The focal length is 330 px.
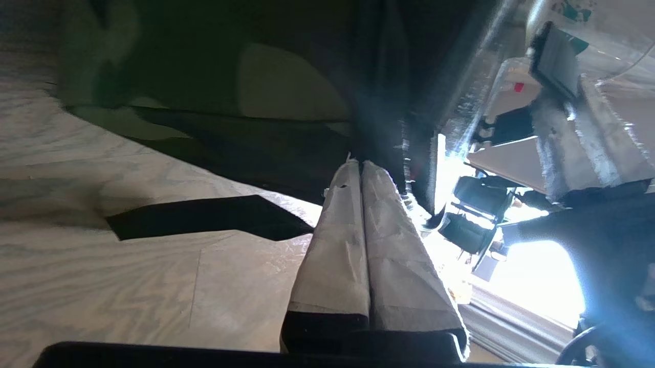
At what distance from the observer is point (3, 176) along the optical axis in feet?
0.682

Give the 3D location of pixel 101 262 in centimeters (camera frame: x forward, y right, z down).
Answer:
(29.0, -20.0, 6.7)

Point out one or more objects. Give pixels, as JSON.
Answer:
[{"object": "camouflage fabric", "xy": [194, 67]}]

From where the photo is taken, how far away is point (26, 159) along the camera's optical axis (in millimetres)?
214

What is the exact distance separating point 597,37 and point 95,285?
1.033 m

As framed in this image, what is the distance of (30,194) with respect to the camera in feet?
0.736

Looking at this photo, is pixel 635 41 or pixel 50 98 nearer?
pixel 50 98

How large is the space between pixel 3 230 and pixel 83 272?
0.244ft

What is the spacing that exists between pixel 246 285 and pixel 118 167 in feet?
1.020

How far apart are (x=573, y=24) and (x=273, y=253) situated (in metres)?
0.836

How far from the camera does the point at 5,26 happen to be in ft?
0.601

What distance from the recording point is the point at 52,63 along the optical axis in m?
0.206

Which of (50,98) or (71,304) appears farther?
(71,304)

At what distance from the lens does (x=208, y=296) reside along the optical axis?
1.472 ft

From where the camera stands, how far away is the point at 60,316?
0.902 ft

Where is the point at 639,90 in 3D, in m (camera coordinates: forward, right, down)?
(0.798, 0.764, -0.238)

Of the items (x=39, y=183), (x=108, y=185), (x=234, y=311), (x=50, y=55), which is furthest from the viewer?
(x=234, y=311)

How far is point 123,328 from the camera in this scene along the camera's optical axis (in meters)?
0.340
